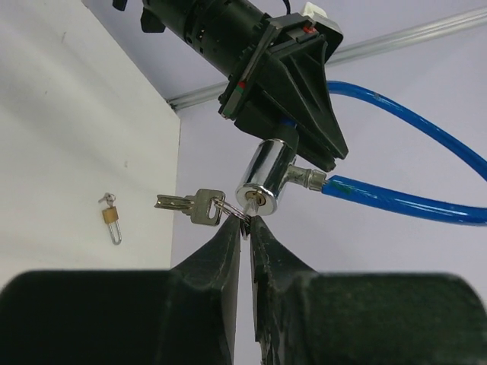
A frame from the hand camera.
1. side-to-side offset of the small silver key at [196, 205] from fingertips
In millimetres, please. A rough figure will do.
22 left
2. Tell me the distance from the camera to the small silver key at [196, 205]. In millimetres, please. A rough figure will do. Leave out the unit.
138
